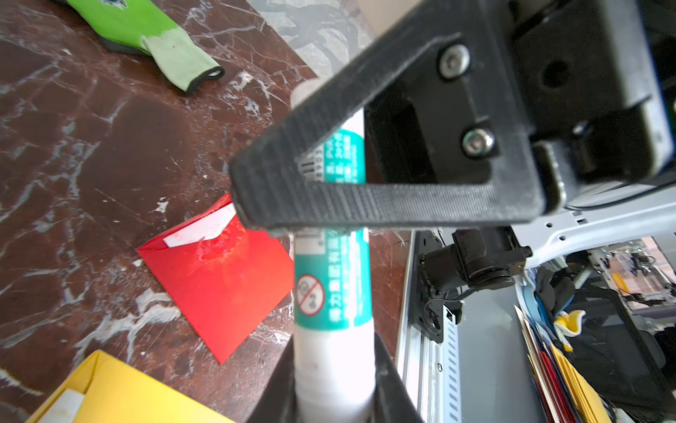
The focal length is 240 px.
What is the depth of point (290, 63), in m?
0.459
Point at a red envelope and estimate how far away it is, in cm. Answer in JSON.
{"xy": [226, 276], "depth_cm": 22.1}
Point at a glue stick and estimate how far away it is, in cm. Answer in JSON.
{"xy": [334, 357], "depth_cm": 6.2}
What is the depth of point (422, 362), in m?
0.328
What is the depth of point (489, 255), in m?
0.310
